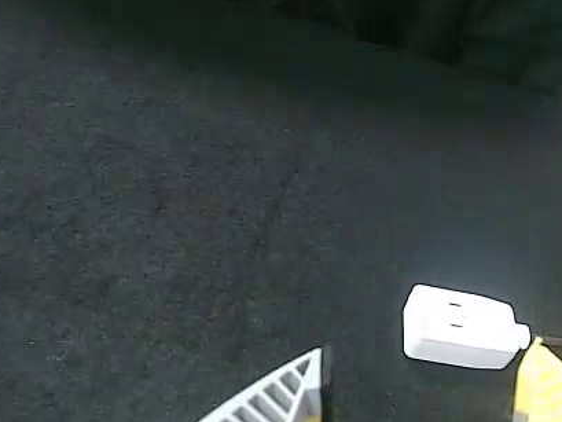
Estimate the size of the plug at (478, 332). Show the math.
Actual size ~ 5.9 cm
Edge pixels: (403, 318), (530, 342)
Size in pixels = sqrt((530 - 403)**2 + (342 - 318)**2) = 129 px
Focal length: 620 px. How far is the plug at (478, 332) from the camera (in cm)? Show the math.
Distance from the camera = focal length * actual size / size in pixels = 620 * 5.9 / 129 = 28.4 cm
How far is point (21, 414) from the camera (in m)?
0.23
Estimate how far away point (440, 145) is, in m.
0.38
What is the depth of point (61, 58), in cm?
35.7
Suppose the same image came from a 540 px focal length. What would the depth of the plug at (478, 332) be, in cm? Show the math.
Distance from the camera = focal length * actual size / size in pixels = 540 * 5.9 / 129 = 24.7 cm
